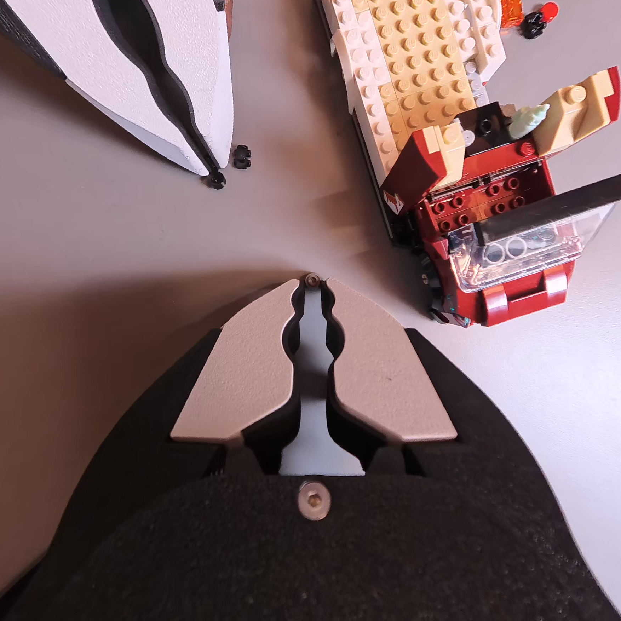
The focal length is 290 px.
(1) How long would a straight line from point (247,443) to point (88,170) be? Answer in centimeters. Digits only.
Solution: 16.2
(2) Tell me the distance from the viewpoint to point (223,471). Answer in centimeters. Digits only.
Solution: 6.3
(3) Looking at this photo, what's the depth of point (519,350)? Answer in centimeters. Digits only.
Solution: 14.8
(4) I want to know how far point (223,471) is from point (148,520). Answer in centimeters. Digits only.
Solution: 1.6
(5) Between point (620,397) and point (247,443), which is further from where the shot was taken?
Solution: point (620,397)
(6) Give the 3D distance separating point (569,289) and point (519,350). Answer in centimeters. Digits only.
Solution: 4.1
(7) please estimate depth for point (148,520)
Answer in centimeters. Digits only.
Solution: 4.9
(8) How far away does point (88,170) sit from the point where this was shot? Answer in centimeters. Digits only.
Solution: 14.4
